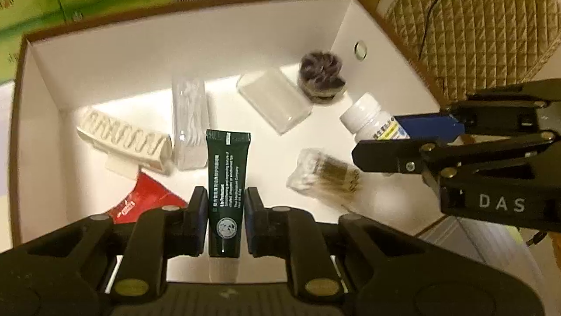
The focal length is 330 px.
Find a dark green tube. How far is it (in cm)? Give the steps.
Position in the image: (226, 182)
Edge pixels: (217, 258), (229, 131)
Span in the image = √((229 - 217)² + (258 - 131)²) = 128 px
True span ≈ 5.2 cm
Depth = focal length × true span / span in the image = 330 × 5.2 / 128 = 13.4 cm
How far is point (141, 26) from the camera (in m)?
0.264
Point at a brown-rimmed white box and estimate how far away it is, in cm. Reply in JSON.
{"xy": [375, 21], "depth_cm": 30.5}
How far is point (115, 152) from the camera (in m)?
0.278
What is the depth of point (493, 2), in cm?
56.3
